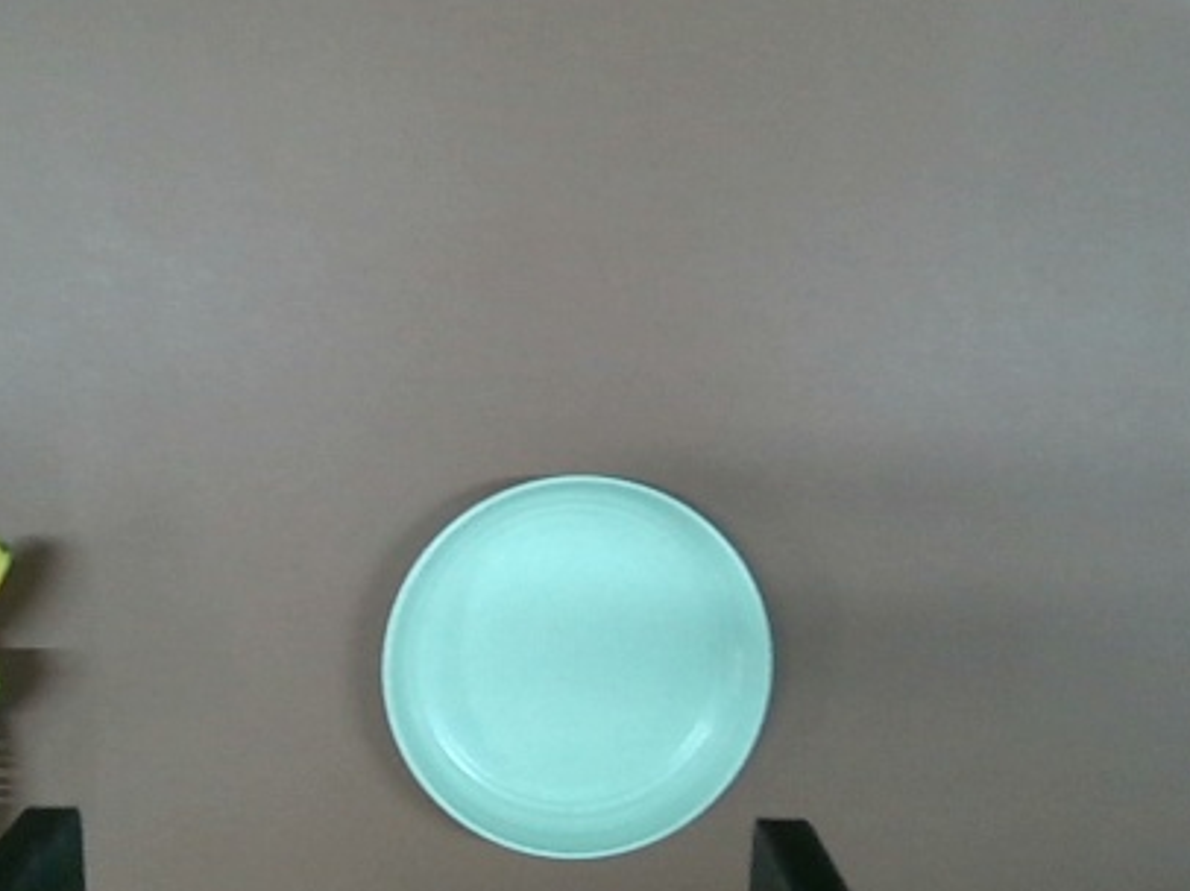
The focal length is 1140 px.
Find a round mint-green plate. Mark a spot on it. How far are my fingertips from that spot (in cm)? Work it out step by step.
Where the fingertips would meet: at (418, 884), depth ≈ 16.4 cm
Round mint-green plate: at (581, 646), depth ≈ 59.7 cm
Forward = object depth − fingertip depth = 59.7 − 16.4 = 43.3 cm
Right of the fingertips ≈ 5.9 cm
Down from the fingertips ≈ 3.8 cm
Distance = √(forward² + right² + down²) = √(43.3² + 5.9² + 3.8²) = 43.9 cm
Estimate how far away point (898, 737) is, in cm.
61.9
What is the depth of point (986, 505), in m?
0.616
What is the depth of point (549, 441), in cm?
59.8
